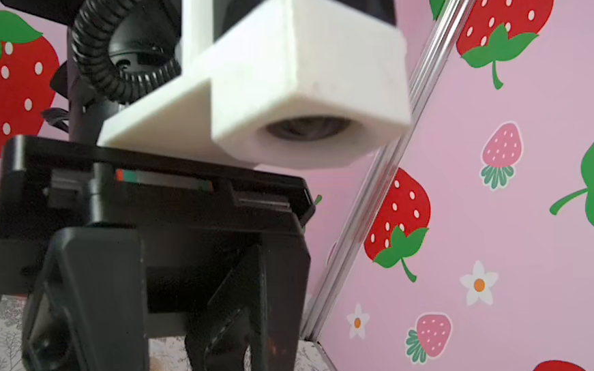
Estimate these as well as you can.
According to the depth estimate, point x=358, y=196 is 0.92 m from the camera.
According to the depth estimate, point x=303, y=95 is 0.08 m from the camera.
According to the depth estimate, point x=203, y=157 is 0.14 m from the camera.
